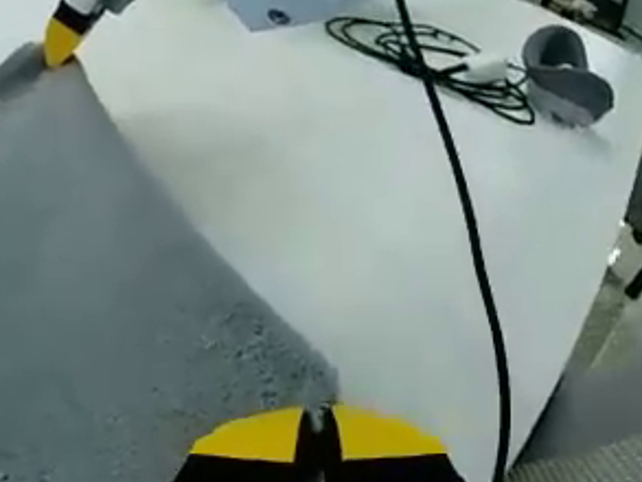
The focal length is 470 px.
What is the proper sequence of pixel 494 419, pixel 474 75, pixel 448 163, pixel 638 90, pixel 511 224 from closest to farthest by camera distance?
1. pixel 494 419
2. pixel 511 224
3. pixel 448 163
4. pixel 474 75
5. pixel 638 90

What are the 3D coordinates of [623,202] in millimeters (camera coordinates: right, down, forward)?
(296, -31, 385)

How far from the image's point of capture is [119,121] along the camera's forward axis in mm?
328

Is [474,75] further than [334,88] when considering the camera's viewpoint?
Yes

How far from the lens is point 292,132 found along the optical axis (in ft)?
1.174

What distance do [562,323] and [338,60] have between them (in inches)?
15.06

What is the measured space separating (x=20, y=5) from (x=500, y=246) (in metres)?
0.707

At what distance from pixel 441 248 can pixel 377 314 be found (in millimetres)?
75

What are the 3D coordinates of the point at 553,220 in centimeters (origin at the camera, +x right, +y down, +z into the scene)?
(18.5, -1.4, 33.8)

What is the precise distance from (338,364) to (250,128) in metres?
0.212

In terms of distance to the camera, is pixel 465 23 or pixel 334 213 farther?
pixel 465 23

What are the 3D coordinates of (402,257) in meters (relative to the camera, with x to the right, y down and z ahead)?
(0.048, 0.010, 0.274)

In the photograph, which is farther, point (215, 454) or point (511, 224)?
point (511, 224)

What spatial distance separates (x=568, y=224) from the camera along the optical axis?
336 mm

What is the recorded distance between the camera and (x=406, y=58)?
0.528 meters

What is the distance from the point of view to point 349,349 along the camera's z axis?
0.219 m

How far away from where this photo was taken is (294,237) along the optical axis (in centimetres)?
27.0

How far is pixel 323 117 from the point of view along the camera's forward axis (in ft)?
1.270

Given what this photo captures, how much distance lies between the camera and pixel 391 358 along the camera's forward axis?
0.716ft

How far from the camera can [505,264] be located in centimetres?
28.7

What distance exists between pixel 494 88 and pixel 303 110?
26.6cm

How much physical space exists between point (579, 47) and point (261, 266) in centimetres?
57.4

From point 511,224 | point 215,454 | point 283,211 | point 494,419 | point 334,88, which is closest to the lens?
point 215,454
